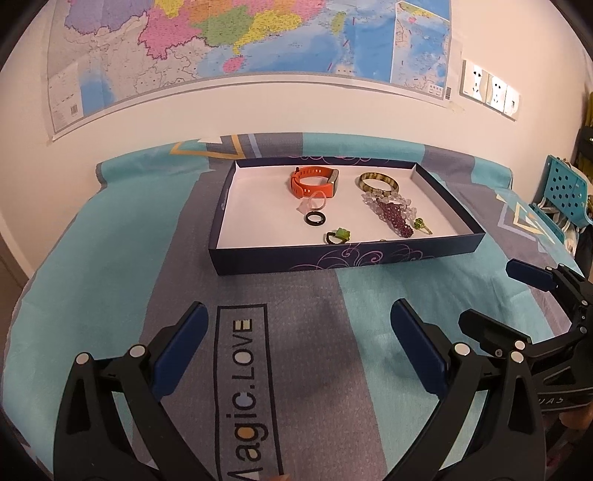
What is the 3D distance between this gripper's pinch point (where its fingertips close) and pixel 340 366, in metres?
0.06

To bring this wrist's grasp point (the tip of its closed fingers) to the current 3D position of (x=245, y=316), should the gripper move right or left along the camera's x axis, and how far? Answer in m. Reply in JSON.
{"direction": "left", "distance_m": 0.040}

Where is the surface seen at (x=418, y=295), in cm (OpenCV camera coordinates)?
(10.7, 5.2, 18.0)

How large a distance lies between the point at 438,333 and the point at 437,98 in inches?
18.63

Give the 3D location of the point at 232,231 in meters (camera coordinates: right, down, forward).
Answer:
(-0.069, -0.008, 0.232)

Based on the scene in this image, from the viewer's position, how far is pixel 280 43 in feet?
0.88

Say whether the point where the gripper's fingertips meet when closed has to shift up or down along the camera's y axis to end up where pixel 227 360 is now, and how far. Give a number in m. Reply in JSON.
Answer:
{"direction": "down", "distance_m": 0.049}

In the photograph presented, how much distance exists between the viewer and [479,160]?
16.18 inches

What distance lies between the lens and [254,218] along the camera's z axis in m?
0.25

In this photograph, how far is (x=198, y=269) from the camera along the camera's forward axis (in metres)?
0.19

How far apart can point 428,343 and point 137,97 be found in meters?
0.51

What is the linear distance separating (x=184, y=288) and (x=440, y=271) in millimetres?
247

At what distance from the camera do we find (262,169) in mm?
317

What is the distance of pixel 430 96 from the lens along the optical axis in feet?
1.09

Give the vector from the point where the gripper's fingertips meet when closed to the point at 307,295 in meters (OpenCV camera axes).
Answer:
(0.007, 0.012, 0.050)

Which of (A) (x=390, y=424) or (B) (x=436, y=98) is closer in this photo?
(A) (x=390, y=424)

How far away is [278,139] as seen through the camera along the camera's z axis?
364mm

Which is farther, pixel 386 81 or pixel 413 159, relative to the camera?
pixel 413 159

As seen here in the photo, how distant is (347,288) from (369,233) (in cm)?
7.8

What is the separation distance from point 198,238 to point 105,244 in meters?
0.14

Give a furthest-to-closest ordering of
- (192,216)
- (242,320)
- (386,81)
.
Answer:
(386,81)
(192,216)
(242,320)

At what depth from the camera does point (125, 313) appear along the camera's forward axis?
0.15 m

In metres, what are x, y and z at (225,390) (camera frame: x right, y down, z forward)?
(-0.048, 0.099, 0.118)

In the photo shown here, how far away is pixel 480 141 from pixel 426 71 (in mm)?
239

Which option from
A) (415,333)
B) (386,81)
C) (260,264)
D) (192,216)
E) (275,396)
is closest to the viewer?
(415,333)

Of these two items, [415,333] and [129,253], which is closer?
[415,333]

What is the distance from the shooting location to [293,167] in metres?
0.32
